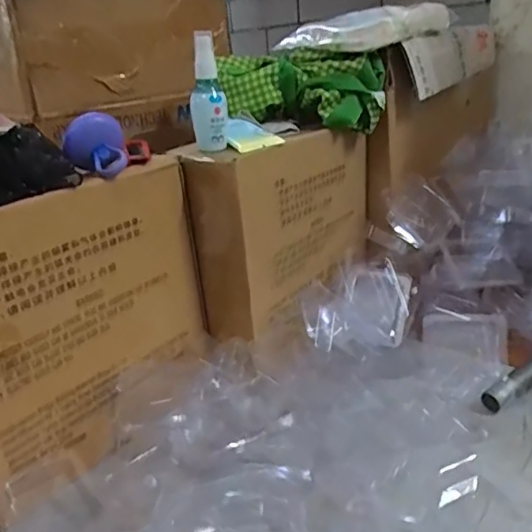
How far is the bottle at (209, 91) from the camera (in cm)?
59.1
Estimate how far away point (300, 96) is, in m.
0.67
